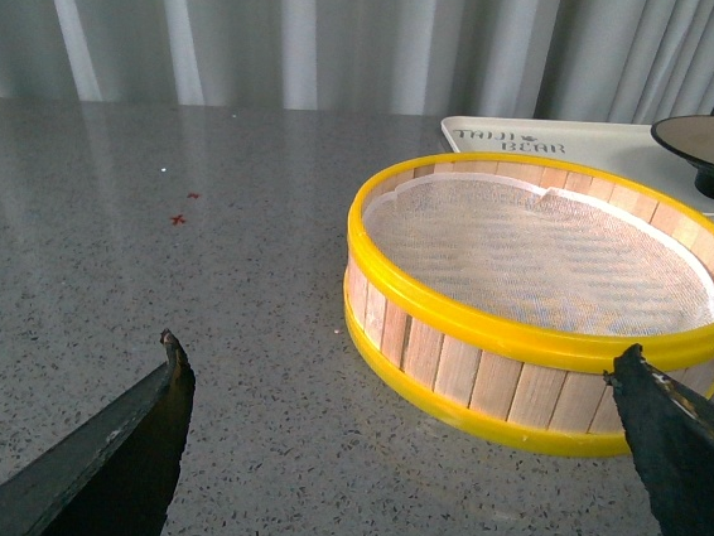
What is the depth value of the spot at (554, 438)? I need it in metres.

0.223 m

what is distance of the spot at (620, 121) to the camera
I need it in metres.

0.716 m

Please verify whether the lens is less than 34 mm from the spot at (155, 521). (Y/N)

N

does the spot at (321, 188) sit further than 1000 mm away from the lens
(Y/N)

N

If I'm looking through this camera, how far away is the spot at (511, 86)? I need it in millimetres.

678 mm

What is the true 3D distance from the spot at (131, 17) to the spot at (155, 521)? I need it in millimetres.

728 mm

